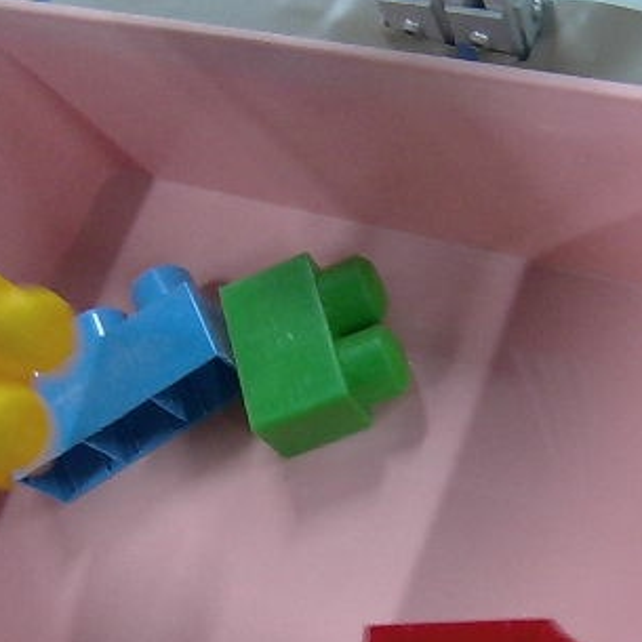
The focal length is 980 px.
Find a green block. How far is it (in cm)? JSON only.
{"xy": [318, 358], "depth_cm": 35.1}
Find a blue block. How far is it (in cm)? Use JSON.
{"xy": [150, 371], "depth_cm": 37.1}
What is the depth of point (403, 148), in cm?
33.8
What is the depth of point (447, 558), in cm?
35.1
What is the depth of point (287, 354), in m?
0.35
